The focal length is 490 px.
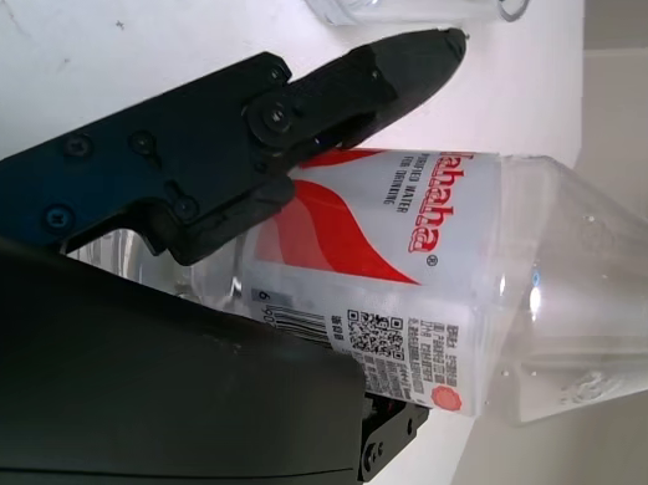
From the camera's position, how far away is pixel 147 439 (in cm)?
5.8

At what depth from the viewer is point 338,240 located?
90 millimetres

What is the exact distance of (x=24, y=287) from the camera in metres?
0.049

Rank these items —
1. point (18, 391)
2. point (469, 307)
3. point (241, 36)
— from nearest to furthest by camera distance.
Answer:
point (18, 391) → point (469, 307) → point (241, 36)

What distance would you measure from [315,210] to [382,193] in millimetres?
13

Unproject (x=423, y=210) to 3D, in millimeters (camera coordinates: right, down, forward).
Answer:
(17, -6, 86)

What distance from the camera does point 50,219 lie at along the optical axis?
0.065 metres

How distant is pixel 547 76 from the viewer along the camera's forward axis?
643mm

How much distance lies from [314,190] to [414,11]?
0.437ft

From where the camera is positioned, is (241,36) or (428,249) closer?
(428,249)

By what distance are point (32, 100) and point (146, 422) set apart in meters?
0.105

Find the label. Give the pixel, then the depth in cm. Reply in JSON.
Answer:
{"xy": [422, 250], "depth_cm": 8.3}

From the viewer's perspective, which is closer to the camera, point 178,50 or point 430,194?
point 430,194

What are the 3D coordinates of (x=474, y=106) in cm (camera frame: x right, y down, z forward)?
(12.7, -11.5, 41.0)

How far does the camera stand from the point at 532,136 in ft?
2.021

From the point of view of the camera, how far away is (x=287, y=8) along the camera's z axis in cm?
19.6

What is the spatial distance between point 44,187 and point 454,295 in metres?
0.062

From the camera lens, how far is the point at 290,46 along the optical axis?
201 millimetres
